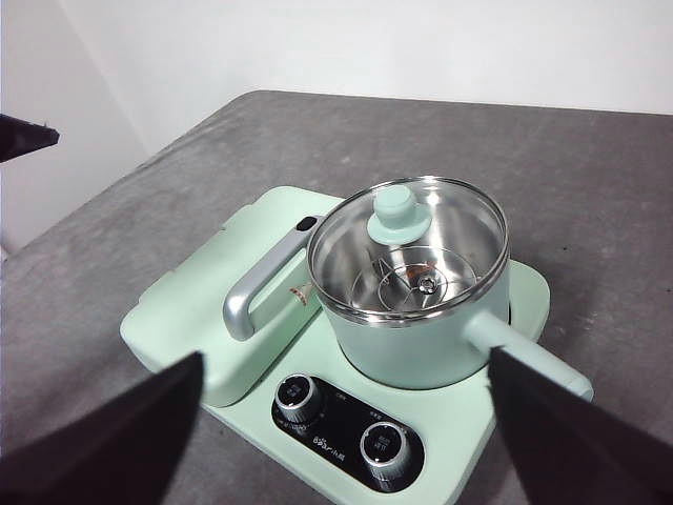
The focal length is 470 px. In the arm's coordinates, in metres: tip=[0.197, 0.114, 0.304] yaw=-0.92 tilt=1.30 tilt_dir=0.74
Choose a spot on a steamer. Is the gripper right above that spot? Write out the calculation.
Steamer: pixel (421, 337)
Going straight down, the gripper lands: below the picture
Gap right in the picture: about 0.009 m
Gap up in the picture: about 0.142 m
Picture right, in the arm's axes = (cos(yaw), sin(yaw)) = (cos(-0.92), sin(-0.92)) = (0.606, -0.796)
Picture up, in the arm's axes = (-sin(yaw), cos(yaw)) = (0.796, 0.606)
Move = gap right * picture right + gap up * picture up = 0.009 * (0.606, -0.796) + 0.142 * (0.796, 0.606) = (0.118, 0.079) m
New position = tip + move = (0.197, 0.114) + (0.118, 0.079) = (0.315, 0.193) m
Distance to move = sqrt(0.118^2 + 0.079^2) = 0.142 m
Lined up (within 0.02 m)? 0.142 >= 0.02, so no
